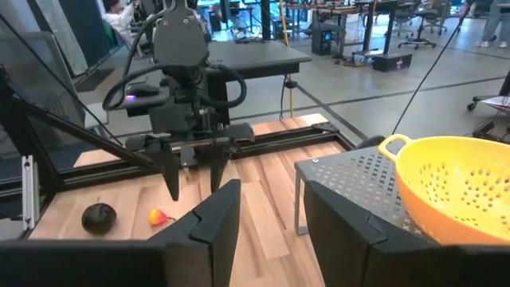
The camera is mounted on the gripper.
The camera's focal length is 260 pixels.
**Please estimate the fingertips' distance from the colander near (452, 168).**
approximately 28.9 cm

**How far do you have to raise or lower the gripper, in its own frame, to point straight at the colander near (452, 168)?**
7.4 cm down

